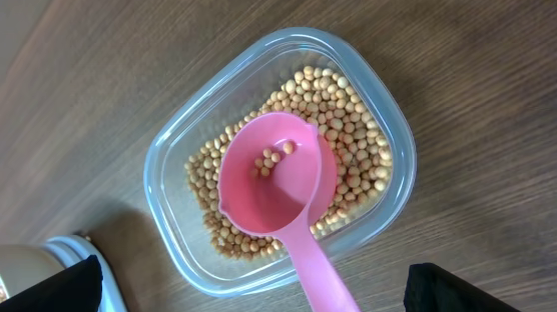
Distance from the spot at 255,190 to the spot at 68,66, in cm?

31.3 cm

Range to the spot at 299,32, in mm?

164 mm

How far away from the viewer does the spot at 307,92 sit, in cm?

20.7 cm

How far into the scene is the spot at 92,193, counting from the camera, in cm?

35.8 cm

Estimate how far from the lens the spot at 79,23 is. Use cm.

36.3 cm

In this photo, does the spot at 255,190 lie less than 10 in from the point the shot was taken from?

Yes

